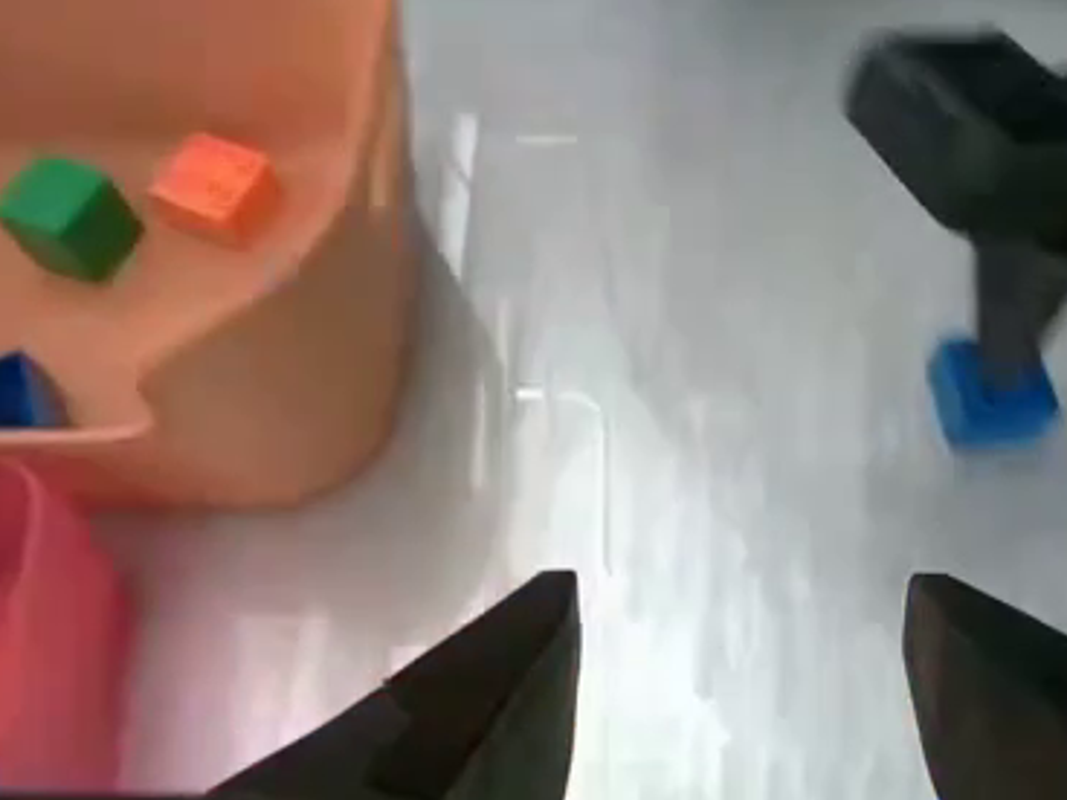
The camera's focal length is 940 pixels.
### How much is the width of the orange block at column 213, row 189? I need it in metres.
0.037m

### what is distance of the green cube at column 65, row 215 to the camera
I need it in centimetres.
31.3cm

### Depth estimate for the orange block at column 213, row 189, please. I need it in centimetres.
32.9cm

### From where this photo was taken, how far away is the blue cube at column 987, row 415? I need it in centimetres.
29.8cm

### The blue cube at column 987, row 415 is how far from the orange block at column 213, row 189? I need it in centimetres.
27.5cm

